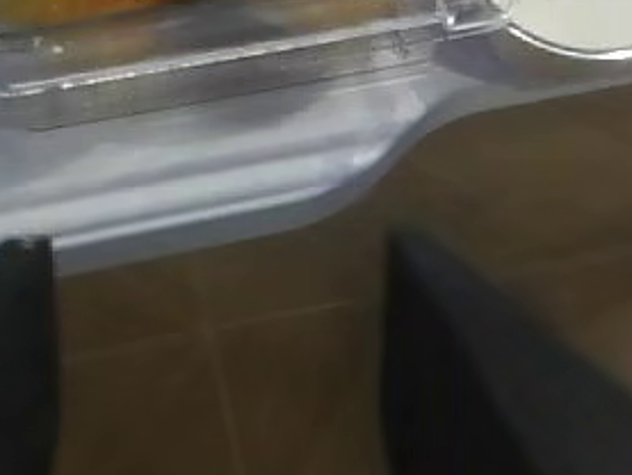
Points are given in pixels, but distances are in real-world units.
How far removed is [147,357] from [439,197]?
1.144 feet

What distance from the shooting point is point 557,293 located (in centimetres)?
116.6

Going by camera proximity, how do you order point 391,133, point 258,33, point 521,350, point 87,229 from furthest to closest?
1. point 391,133
2. point 87,229
3. point 258,33
4. point 521,350

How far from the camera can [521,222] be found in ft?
3.927

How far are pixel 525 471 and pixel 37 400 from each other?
0.050m

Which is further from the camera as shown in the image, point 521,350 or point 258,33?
point 258,33

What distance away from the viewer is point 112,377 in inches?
43.31

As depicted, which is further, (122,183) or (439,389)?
(122,183)

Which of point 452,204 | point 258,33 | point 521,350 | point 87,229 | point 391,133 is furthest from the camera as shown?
point 452,204

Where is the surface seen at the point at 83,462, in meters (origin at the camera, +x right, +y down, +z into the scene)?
(-0.218, 0.208, 1.063)

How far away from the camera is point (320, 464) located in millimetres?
1087

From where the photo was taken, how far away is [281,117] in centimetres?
30.2

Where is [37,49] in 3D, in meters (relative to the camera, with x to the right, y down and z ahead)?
(-0.063, -0.042, 0.245)

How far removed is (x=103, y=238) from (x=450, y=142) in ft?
3.212

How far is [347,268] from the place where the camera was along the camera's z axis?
3.857ft

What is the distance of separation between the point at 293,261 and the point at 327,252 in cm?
3.7

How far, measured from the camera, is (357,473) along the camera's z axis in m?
1.086

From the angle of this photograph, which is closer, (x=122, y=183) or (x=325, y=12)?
(x=325, y=12)

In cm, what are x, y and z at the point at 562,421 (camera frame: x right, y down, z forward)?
(1.7, 1.3, 8.4)

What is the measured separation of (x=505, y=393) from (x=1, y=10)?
19.2 centimetres

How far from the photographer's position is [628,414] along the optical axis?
8.6cm

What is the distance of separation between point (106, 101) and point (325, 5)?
57 millimetres

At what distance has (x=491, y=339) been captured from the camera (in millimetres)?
97
